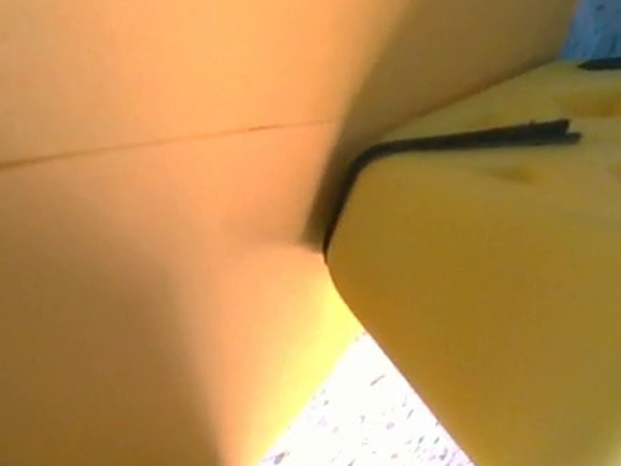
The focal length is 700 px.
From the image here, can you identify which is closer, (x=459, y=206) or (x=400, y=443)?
(x=459, y=206)

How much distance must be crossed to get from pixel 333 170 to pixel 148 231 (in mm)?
24

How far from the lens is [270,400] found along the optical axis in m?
0.09

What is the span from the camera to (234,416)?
8.3 cm

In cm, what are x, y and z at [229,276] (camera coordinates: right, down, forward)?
(-0.8, 0.4, 7.1)

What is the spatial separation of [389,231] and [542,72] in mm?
40

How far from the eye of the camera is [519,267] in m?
0.06

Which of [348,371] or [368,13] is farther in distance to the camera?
[348,371]

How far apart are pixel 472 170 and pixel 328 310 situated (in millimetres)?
28

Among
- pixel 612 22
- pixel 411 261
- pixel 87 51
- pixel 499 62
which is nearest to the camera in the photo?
pixel 87 51

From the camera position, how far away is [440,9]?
80 mm

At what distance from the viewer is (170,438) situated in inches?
2.95

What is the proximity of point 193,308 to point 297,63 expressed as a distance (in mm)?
25

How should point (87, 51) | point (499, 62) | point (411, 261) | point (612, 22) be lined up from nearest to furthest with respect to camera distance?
point (87, 51) < point (411, 261) < point (499, 62) < point (612, 22)

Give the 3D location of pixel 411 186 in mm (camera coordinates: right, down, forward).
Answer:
(9, -4, 70)

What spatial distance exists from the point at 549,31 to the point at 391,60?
1.40 inches

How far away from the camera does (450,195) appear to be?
0.220 ft

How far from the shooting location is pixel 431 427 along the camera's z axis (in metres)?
0.14

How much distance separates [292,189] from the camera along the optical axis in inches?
2.88

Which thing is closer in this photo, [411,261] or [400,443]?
[411,261]

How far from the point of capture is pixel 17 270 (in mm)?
51

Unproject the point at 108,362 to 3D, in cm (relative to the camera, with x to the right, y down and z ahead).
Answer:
(-1.9, 1.2, 6.3)

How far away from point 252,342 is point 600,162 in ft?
0.13
